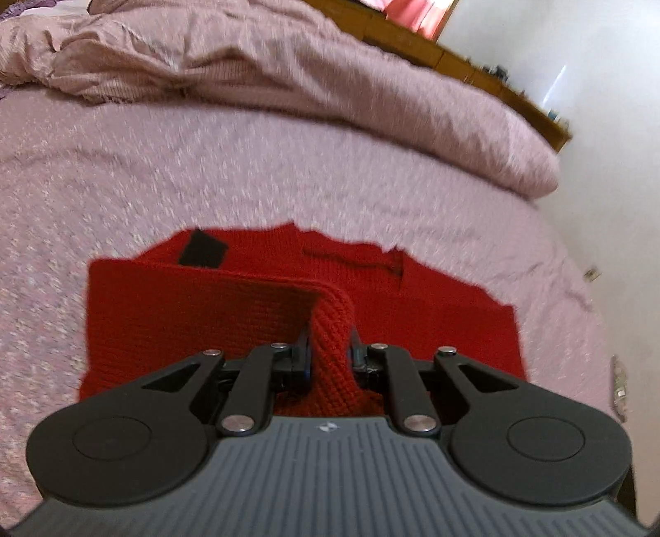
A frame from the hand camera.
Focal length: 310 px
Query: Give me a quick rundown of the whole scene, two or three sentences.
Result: A red knit garment with a dark patch is spread on a pale pink patterned bed cover, with part of it folded over and bunched between the gripper's fingers. Behind it, a rolled-up pink cover runs across the bed. A wooden edge and a pale wall are visible at the top right.
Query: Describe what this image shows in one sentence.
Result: A black and grey gripper is at a red knit garment that lies partly folded on a pink patterned bed cover.
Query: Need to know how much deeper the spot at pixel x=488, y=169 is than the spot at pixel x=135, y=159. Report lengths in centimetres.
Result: 37.1 centimeters
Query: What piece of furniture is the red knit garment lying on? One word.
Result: Bed
